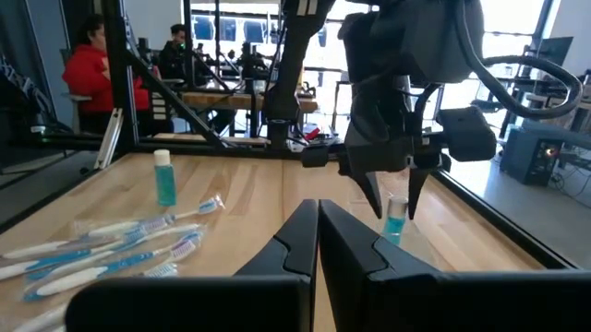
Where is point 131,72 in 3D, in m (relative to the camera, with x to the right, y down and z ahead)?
(-0.366, -0.204, 0.670)

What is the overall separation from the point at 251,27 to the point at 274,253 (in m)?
4.26

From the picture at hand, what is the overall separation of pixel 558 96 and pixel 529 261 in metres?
3.57

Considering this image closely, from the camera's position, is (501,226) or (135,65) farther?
(135,65)

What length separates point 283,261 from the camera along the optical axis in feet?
0.20

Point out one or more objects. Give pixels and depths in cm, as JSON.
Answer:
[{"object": "blue bottle", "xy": [165, 177], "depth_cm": 47.8}]

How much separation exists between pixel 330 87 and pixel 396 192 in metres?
3.89

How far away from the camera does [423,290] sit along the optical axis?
0.04m

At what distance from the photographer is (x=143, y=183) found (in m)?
0.56

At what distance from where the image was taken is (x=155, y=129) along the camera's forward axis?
1.82m

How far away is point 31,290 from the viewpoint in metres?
0.30

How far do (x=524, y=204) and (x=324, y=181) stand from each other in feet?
8.54

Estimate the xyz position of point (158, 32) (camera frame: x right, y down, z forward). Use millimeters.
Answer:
(-1498, -1439, 3285)

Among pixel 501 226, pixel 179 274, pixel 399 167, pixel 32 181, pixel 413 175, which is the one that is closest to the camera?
pixel 399 167

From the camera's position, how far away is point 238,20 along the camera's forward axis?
385.6 centimetres

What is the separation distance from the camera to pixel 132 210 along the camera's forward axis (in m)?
0.47

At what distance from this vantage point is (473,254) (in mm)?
417

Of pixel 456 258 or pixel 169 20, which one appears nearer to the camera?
pixel 456 258
